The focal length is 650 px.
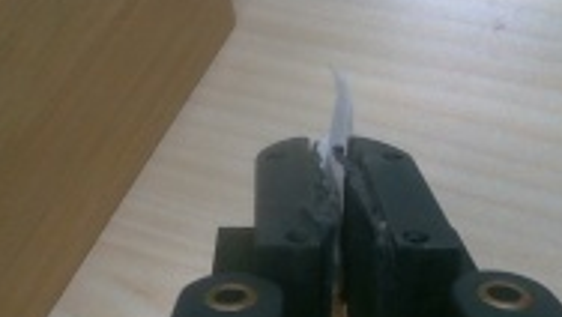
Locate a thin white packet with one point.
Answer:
(342, 112)

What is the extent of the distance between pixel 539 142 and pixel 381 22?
65mm

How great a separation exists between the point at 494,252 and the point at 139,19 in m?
0.11

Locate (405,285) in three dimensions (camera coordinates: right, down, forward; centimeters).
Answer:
(1.4, 1.5, 7.5)

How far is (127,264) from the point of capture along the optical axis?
0.17 meters

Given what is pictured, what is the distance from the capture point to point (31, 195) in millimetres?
144

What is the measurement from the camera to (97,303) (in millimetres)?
163

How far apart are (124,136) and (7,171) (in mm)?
41

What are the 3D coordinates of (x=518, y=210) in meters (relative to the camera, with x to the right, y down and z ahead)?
(0.061, 0.013, 0.167)

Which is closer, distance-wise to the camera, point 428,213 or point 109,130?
point 428,213

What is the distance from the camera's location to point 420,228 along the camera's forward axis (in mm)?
78

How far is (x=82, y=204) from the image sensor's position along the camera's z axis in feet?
0.53

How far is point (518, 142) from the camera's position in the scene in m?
0.18

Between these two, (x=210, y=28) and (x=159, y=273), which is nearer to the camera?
(x=159, y=273)

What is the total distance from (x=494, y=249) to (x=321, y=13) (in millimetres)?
99

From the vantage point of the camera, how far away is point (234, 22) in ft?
0.71

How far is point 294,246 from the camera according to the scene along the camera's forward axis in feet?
0.25

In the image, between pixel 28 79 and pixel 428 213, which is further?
pixel 28 79
